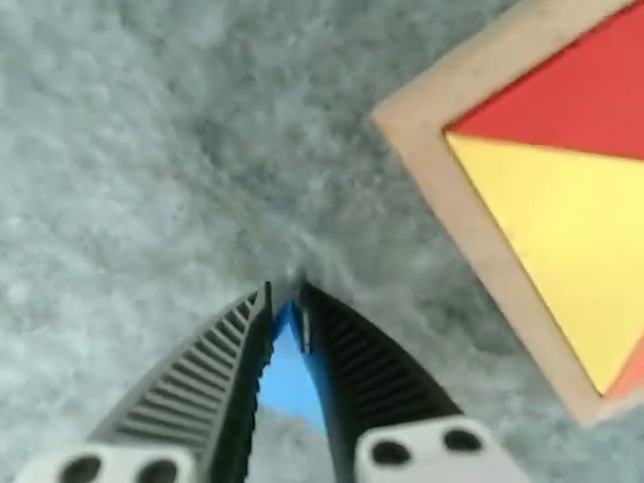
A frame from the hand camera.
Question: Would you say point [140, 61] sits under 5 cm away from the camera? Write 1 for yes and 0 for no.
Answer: 0

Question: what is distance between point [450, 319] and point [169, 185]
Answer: 8.4 cm

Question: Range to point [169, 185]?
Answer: 10.8 cm

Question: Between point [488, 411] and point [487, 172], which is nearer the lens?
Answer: point [487, 172]

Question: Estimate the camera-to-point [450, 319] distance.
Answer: 12.9 cm

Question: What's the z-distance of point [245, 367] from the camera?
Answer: 9.6 cm

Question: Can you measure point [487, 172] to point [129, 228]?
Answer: 8.5 cm

